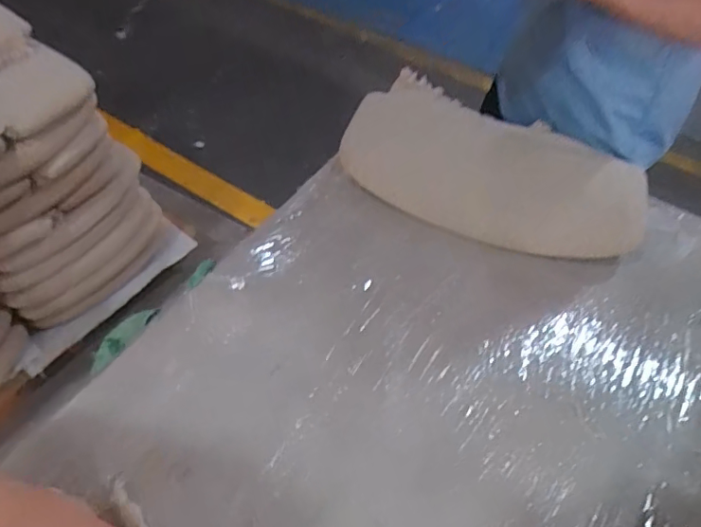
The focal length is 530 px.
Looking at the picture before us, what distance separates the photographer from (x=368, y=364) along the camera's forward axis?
62.4 cm

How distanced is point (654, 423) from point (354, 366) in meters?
0.344

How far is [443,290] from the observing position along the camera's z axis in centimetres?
69.8

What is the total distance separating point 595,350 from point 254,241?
0.470 metres

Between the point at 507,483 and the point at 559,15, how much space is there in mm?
628

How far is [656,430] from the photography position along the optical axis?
0.591m

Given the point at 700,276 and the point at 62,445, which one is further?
the point at 700,276

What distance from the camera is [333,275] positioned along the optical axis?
2.310 ft

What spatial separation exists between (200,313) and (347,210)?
25.5 centimetres

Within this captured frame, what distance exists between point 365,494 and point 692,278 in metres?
0.552

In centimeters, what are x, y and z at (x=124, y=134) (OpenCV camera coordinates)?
(-88.7, -50.8, 207.9)

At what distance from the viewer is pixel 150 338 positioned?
2.107 feet

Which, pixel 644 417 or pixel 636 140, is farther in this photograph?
pixel 636 140

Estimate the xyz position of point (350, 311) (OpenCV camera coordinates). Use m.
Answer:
(0.001, 0.060, 0.668)

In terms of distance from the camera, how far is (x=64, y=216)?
49.52 inches

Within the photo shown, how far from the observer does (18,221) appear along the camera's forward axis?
1.177 meters

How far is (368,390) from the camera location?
60.7 cm

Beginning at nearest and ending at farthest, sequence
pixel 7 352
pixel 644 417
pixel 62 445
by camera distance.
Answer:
pixel 62 445 < pixel 644 417 < pixel 7 352

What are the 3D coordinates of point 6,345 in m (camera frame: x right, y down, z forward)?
(-0.826, 0.197, 1.271)

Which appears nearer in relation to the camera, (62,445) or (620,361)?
(62,445)

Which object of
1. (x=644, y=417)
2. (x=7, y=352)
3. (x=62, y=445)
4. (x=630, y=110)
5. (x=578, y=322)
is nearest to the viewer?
(x=62, y=445)

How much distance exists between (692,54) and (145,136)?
1911mm

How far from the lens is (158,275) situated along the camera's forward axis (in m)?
1.508
